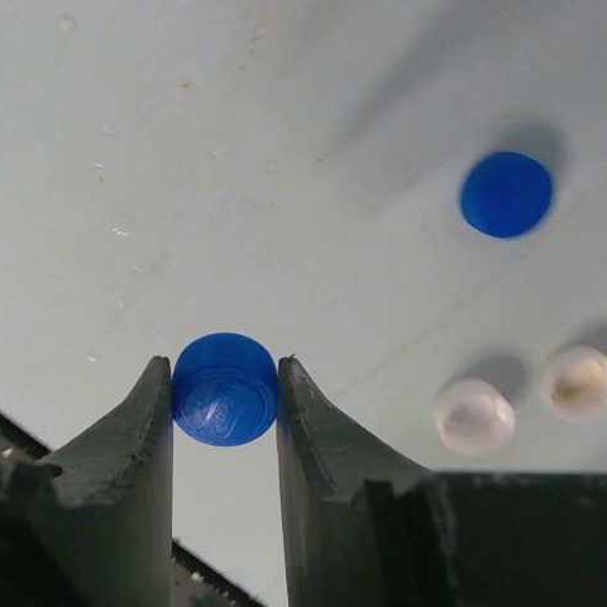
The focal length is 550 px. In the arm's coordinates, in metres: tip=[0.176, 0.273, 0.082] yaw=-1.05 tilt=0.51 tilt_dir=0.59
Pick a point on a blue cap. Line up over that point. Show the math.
Blue cap: pixel (224, 392)
Where the gripper would land: (228, 369)
Gap right in the image ~ 0.000 m
Gap up in the image ~ 0.004 m
Image right, in the arm's axes = (cos(yaw), sin(yaw)) = (cos(-1.05), sin(-1.05)) = (0.498, -0.867)
Image up, in the arm's axes = (-sin(yaw), cos(yaw)) = (0.867, 0.498)
Move = gap right * image right + gap up * image up = 0.000 * (0.498, -0.867) + 0.004 * (0.867, 0.498) = (0.003, 0.002) m
Goal = tip + move = (0.176, 0.273) + (0.003, 0.002) = (0.179, 0.275) m
Length of the move = sqrt(0.003**2 + 0.002**2) = 0.004 m
Lined up to begin with (within 0.02 m)? 0.004 < 0.02, so yes
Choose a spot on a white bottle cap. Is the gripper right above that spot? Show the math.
White bottle cap: pixel (473, 410)
Where the gripper would land: (228, 369)
Gap right in the image ~ 0.102 m
Gap up in the image ~ -0.059 m
Image right, in the arm's axes = (cos(yaw), sin(yaw)) = (cos(-1.05), sin(-1.05)) = (0.498, -0.867)
Image up, in the arm's axes = (-sin(yaw), cos(yaw)) = (0.867, 0.498)
Move = gap right * image right + gap up * image up = 0.102 * (0.498, -0.867) + (-0.059) * (0.867, 0.498) = (0.000, -0.118) m
Goal = tip + move = (0.176, 0.273) + (0.000, -0.118) = (0.176, 0.155) m
Length of the move = sqrt(0.000**2 + (-0.118)**2) = 0.118 m
Lined up (within 0.02 m)? 0.118 >= 0.02, so no
